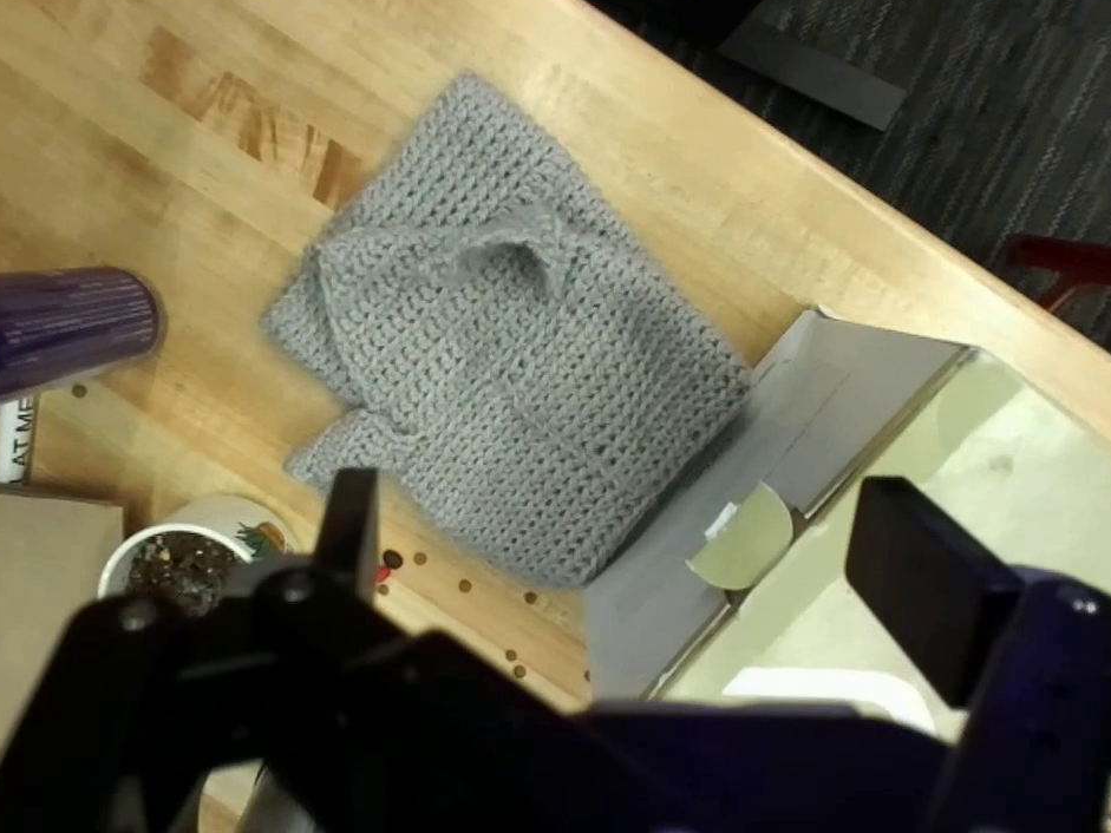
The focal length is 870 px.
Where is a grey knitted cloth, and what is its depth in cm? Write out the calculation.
Pixel: (482, 309)
Edge pixels: (396, 476), (617, 217)
Size in pixels = √((617 - 396)² + (476 - 217)²) = 340 px
True size ≈ 14.7 cm
Depth = focal length × true size / size in pixels = 870 × 14.7 / 340 = 37.6 cm
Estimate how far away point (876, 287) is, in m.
0.37
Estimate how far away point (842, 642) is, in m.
0.24
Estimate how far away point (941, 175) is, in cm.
123.6
